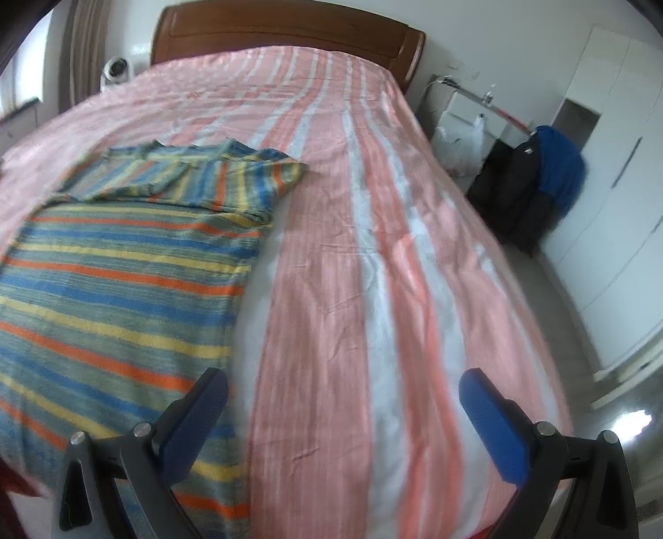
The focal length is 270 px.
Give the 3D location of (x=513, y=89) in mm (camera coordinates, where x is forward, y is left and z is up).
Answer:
(1380, -1351, 1420)

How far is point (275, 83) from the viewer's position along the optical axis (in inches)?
40.15

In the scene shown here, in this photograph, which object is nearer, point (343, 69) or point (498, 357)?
point (498, 357)

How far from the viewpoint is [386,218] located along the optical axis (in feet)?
1.179

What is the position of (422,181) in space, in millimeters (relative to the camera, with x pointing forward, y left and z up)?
(473, -168, 168)

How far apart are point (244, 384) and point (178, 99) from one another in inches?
35.29

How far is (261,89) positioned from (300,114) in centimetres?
40.4

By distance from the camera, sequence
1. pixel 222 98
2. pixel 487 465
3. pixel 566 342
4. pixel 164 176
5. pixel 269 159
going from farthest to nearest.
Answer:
1. pixel 566 342
2. pixel 222 98
3. pixel 269 159
4. pixel 164 176
5. pixel 487 465

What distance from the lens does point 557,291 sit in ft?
4.621

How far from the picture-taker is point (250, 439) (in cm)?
14.1

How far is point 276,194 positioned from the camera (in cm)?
32.5

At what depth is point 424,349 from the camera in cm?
22.3

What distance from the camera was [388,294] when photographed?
0.262 meters

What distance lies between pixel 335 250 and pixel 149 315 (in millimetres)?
193

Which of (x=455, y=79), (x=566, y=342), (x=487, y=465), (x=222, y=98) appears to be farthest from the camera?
(x=455, y=79)

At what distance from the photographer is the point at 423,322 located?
0.245 metres

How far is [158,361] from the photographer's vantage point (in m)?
0.154

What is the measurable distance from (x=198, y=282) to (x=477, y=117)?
1.684 metres

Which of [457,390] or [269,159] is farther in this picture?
[269,159]

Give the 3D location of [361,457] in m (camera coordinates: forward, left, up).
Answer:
(0.147, -0.018, -0.124)

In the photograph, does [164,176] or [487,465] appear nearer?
[487,465]

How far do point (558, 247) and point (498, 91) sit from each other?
4.078ft

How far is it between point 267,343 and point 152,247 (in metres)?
0.150
